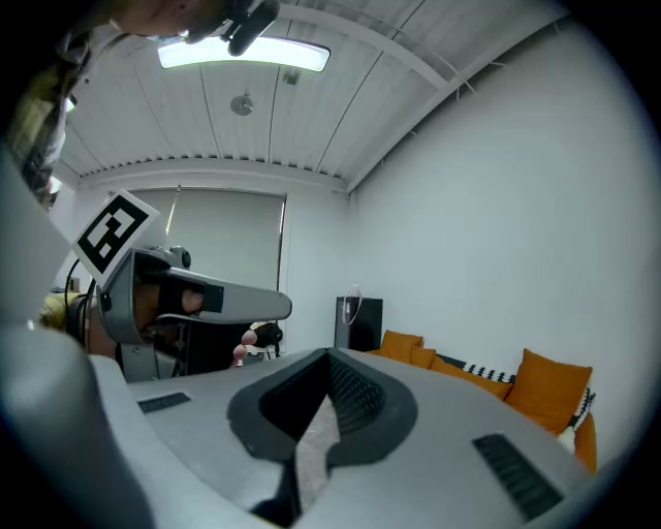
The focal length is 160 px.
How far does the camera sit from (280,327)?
5.994 ft

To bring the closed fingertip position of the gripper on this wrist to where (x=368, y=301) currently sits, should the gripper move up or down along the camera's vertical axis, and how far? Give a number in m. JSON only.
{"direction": "down", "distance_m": 0.276}

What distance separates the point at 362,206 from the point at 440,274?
1.542 meters

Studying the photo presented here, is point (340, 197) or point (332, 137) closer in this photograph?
point (332, 137)

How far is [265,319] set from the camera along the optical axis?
0.114 meters

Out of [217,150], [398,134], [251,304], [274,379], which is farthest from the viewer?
[217,150]

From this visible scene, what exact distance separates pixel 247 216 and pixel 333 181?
140.3 centimetres

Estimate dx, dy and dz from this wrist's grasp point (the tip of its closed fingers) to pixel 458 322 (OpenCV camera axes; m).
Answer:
(0.877, 0.312, 0.747)

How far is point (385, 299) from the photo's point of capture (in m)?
1.585

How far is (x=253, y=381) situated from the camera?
6.0 cm

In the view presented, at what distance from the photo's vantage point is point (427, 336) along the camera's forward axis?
1.068m

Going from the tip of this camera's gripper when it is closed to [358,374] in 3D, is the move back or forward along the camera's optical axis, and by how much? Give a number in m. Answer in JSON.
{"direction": "back", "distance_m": 0.035}

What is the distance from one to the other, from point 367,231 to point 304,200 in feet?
3.358

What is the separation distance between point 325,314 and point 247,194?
206.7 cm

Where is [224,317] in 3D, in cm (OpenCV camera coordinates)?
(-7.4, 3.4, 9.5)

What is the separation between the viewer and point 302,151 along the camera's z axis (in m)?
1.751

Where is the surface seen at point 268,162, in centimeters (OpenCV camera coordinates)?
(-90.3, -155.0, 191.8)

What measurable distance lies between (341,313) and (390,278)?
0.655 metres

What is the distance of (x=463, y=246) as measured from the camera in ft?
2.882

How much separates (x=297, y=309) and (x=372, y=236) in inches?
52.17

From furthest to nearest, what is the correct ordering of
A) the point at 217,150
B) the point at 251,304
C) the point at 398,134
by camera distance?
the point at 217,150 > the point at 398,134 > the point at 251,304

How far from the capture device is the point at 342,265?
2202mm

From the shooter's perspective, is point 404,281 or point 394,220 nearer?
point 404,281

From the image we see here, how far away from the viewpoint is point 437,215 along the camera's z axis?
3.533 ft

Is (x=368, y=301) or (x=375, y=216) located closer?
(x=368, y=301)

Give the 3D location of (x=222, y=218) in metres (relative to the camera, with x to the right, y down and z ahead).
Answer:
(-1.505, -0.710, 1.870)

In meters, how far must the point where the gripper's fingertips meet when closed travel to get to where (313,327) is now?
1.985
